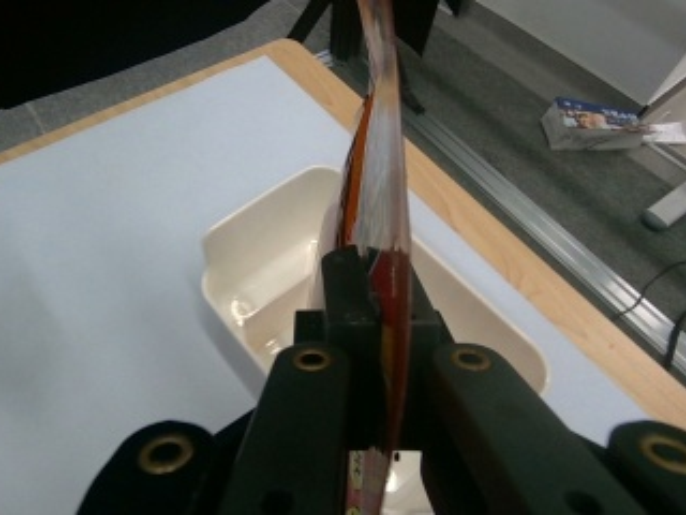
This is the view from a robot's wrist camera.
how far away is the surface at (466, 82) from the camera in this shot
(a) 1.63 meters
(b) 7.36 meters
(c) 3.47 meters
(a) 1.63 meters

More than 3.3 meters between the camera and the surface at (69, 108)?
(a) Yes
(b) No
(b) No

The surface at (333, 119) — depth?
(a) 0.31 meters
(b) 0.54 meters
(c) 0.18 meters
(b) 0.54 meters

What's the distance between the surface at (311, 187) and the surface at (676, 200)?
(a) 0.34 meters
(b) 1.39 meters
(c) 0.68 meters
(b) 1.39 meters

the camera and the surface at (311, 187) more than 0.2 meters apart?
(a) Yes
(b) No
(a) Yes

